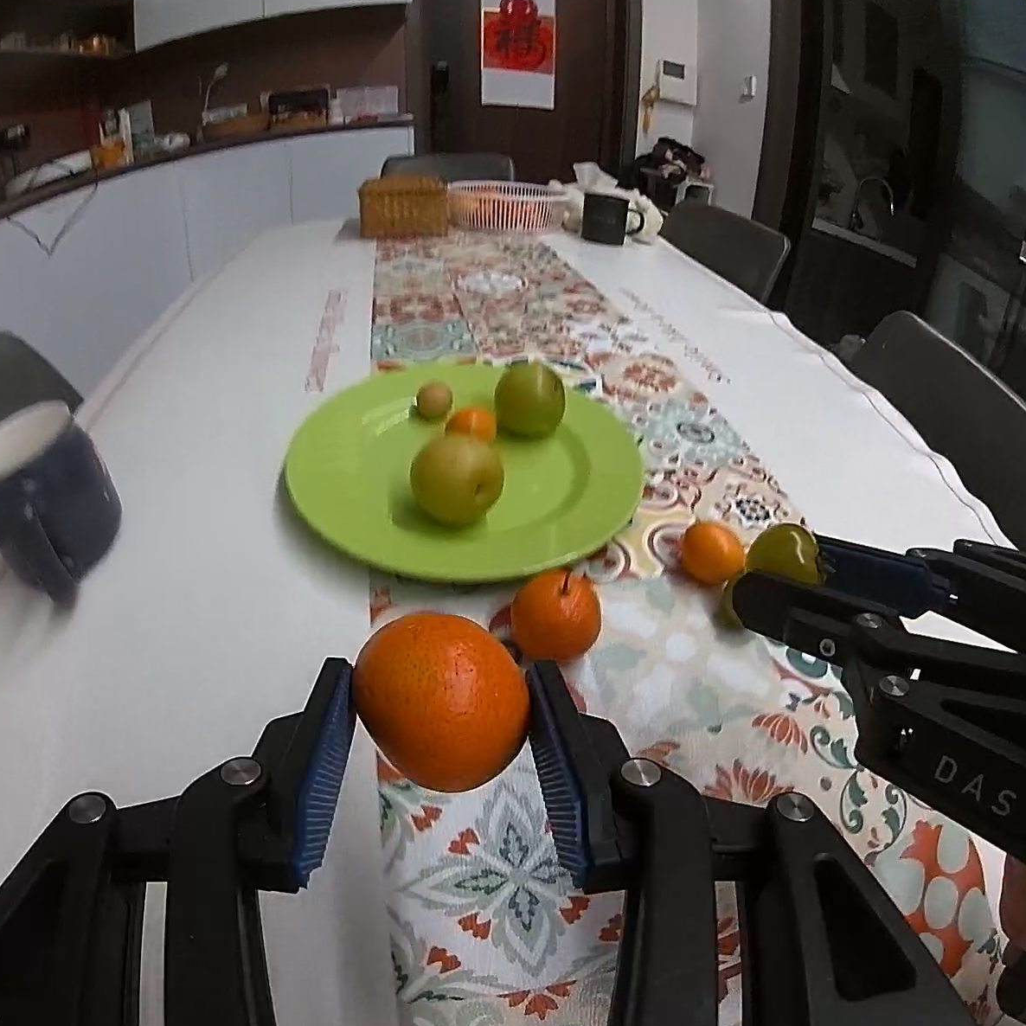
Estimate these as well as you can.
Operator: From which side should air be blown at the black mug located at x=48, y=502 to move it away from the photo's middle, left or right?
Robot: Right
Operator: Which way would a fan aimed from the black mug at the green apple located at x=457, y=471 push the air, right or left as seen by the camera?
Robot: Right
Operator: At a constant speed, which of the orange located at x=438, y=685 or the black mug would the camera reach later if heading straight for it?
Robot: The black mug
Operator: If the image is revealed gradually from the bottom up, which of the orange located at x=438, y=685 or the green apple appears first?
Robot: The orange
